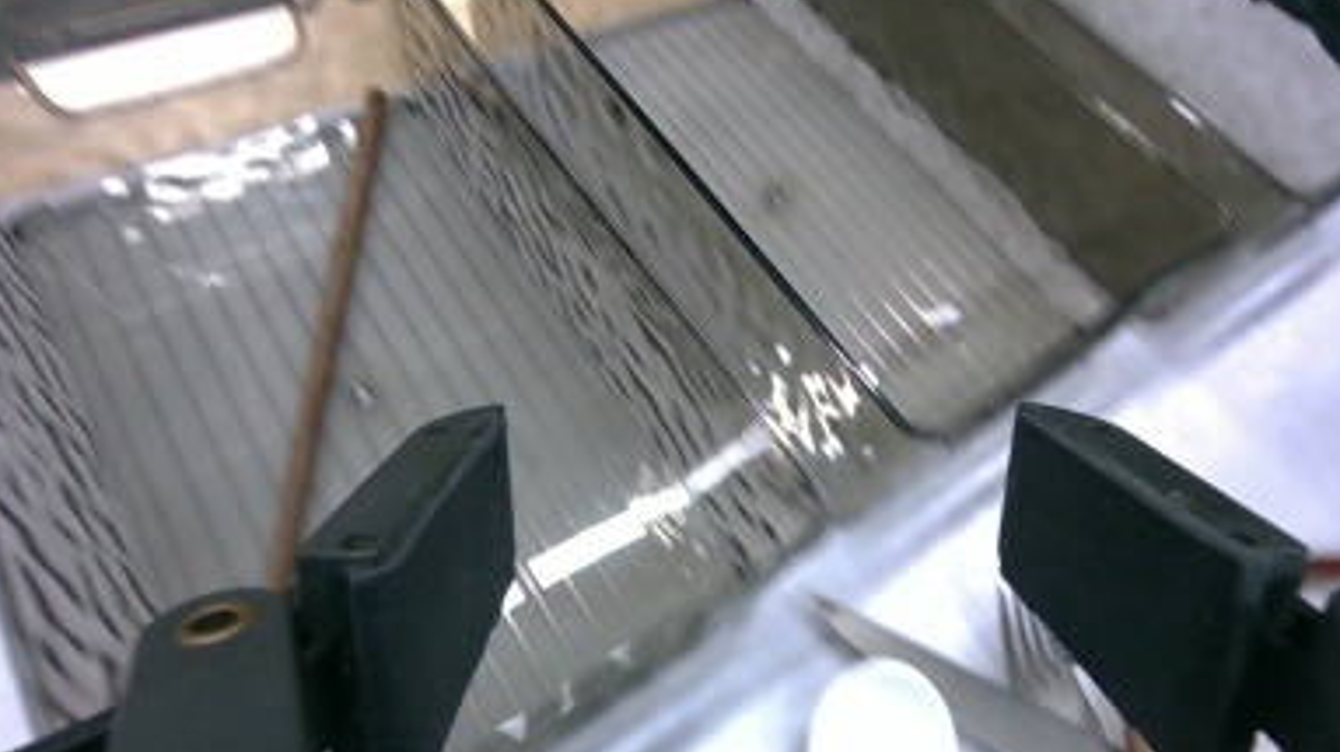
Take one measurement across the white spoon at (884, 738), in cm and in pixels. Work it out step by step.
True size ≈ 4.3 cm
Edge pixels: (806, 738), (956, 738)
Size in pixels = 956 − 806 = 150 px
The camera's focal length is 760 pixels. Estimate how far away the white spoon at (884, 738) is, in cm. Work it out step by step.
Depth = focal length × true size / size in pixels = 760 × 4.3 / 150 = 21.8 cm
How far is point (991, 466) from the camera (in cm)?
27.9
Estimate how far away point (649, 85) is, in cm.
34.7
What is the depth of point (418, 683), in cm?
7.2
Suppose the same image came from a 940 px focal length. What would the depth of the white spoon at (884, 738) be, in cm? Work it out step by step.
Depth = focal length × true size / size in pixels = 940 × 4.3 / 150 = 26.9 cm
